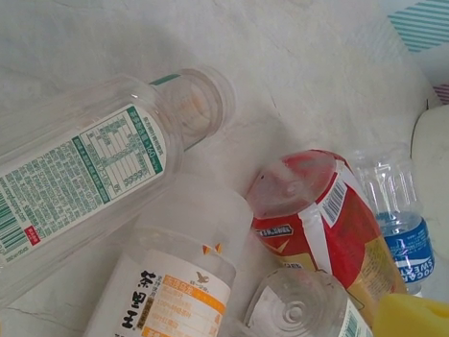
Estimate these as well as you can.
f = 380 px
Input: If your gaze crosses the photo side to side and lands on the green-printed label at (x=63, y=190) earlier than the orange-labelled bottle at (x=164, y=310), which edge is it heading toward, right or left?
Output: Right.
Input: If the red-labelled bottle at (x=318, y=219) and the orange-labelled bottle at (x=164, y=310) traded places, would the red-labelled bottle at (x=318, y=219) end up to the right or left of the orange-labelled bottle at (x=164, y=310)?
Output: Left.
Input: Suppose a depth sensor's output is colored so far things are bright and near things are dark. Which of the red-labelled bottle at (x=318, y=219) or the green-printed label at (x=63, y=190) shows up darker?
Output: The green-printed label.
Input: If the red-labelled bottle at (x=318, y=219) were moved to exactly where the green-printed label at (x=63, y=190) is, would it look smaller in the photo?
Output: No.
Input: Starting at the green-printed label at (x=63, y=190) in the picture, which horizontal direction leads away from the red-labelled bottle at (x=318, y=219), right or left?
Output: Left.
